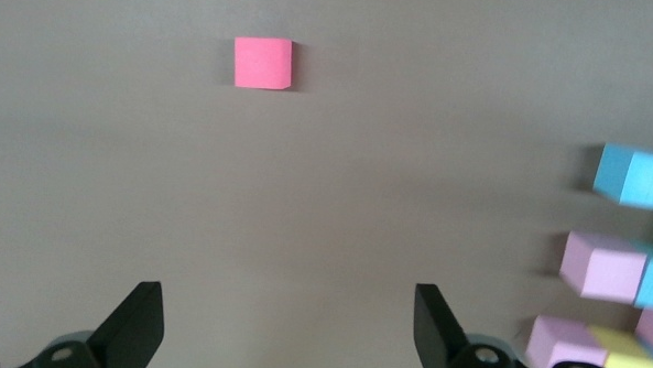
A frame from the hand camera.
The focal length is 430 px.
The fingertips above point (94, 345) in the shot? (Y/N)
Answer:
Y.
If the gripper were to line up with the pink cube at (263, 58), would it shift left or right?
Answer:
I'd say left.
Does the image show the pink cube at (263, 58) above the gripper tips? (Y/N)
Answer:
Y.
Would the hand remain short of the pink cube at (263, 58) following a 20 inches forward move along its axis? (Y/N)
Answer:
N.
